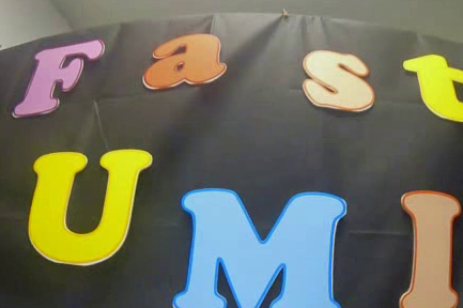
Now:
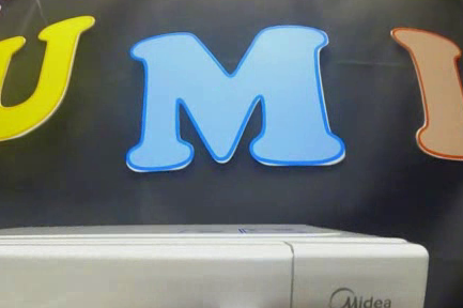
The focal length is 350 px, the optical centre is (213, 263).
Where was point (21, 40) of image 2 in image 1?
[83, 159]
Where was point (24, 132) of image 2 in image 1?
[89, 262]
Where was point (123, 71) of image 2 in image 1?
[174, 218]
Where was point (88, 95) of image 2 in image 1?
[142, 232]
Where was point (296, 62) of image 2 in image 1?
[316, 233]
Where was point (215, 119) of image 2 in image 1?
[246, 280]
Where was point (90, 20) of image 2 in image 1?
[148, 158]
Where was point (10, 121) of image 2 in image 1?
[76, 248]
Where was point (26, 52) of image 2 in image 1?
[88, 176]
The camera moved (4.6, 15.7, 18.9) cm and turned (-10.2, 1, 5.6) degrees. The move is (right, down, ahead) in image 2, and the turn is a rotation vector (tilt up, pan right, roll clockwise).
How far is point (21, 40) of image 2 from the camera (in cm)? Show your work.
Match in image 1: (83, 159)
Lens distortion: too large to triangulate
Depth by eye ≈ 51.3 cm
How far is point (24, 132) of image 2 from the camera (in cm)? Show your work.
Match in image 1: (89, 262)
Lens distortion: too large to triangulate
Depth by eye ≈ 52.5 cm
